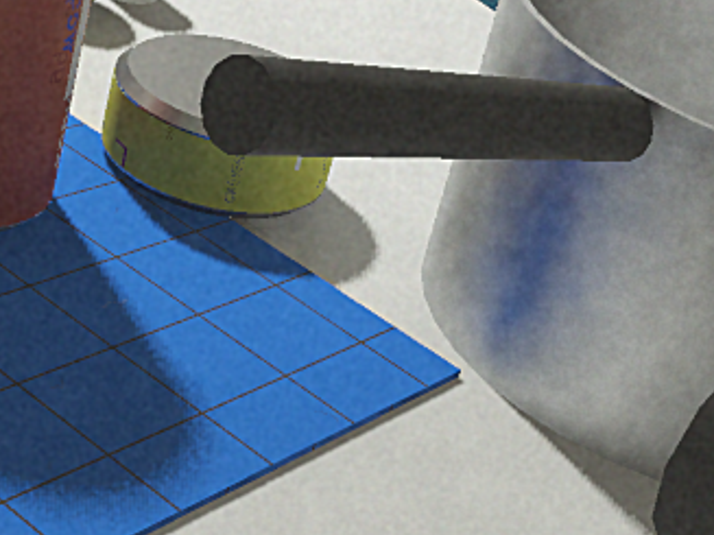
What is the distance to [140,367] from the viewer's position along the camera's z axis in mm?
511

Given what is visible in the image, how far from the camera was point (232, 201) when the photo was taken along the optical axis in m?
0.598

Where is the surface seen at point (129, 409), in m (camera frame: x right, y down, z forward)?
(-0.065, 0.041, 0.491)

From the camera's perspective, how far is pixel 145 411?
492mm

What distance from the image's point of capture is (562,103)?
45.6cm

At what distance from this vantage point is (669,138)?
49.3cm

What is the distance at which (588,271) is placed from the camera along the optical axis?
1.713 ft

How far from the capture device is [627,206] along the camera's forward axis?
19.98 inches

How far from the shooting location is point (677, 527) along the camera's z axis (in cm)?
37.5

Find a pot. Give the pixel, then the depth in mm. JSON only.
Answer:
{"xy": [671, 195], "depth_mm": 498}
